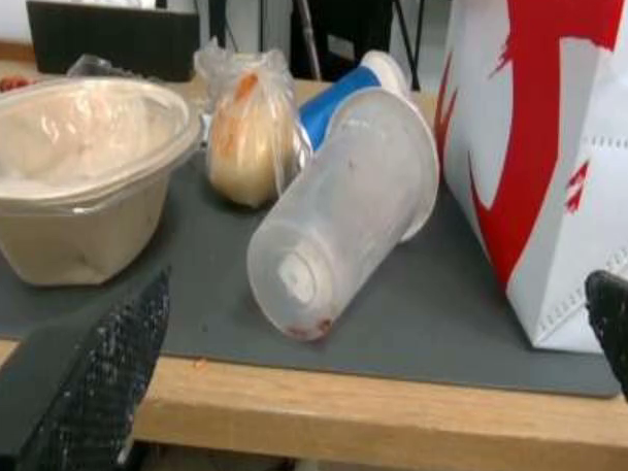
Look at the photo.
The distance from the camera to the point at x=239, y=184 is 408mm.
The estimated distance from the point at x=128, y=241 to the point at x=28, y=354 is 242mm.
The extra depth of the point at x=128, y=241 over the point at x=28, y=354 is 232mm.
From the viewpoint of this photo, the point at x=41, y=424 is 75mm away.
The depth of the point at x=17, y=125 is 365mm.
Looking through the camera, the point at x=121, y=327 is about 100mm away.
The point at x=109, y=414 has a depth from the camera of 93mm.
